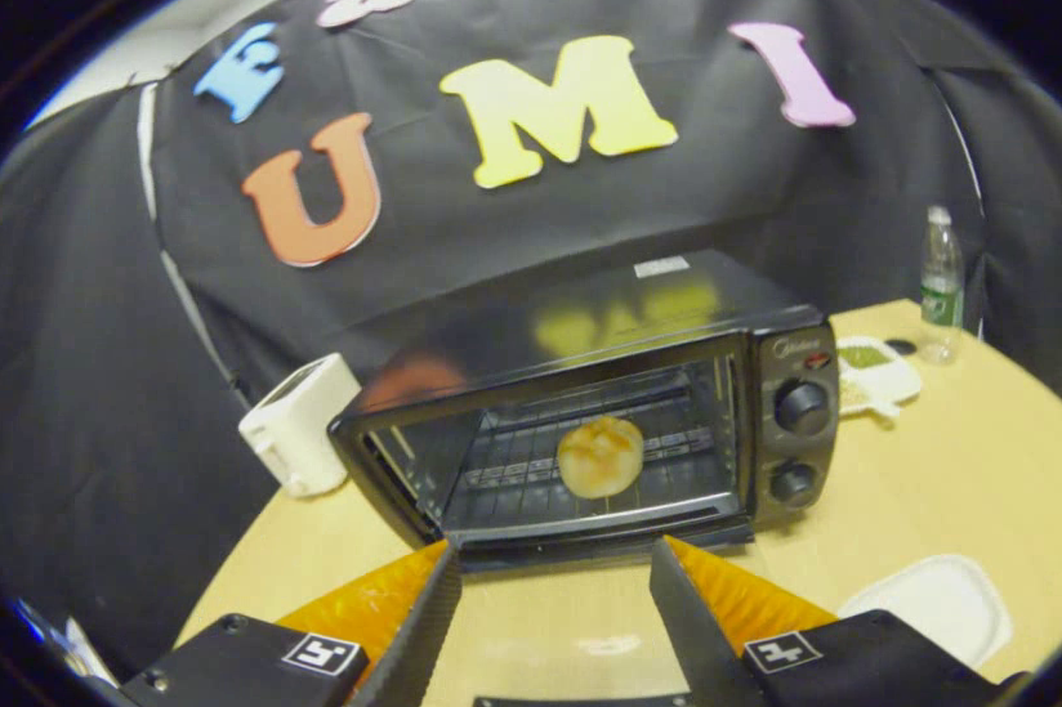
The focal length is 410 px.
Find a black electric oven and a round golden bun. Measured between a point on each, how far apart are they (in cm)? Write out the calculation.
Black electric oven: pixel (801, 361), depth ~ 20.8 cm
Round golden bun: pixel (599, 456), depth ~ 33.4 cm
Gap across the image ~ 13.3 cm
Depth gap = 33.4 - 20.8 = 12.6 cm
Straight-line distance = sqrt(gap across the image**2 + depth gap**2) = sqrt(13.3**2 + 12.6**2) = 18.3 cm
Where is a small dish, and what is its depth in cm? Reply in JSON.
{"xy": [871, 367], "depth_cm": 39.3}
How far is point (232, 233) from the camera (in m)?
0.554
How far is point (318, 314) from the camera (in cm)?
69.6
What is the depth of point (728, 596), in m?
0.096
